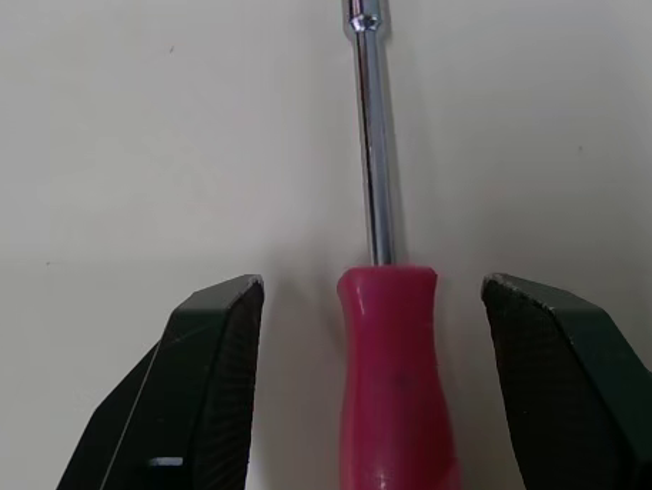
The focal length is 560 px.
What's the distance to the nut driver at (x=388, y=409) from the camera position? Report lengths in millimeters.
91 mm
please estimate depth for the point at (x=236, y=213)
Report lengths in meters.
0.114 m
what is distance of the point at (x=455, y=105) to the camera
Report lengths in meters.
0.123 m
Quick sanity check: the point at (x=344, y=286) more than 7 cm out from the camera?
yes
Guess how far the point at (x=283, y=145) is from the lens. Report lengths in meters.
0.119 m
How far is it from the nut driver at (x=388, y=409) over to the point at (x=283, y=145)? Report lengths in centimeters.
5.8 cm
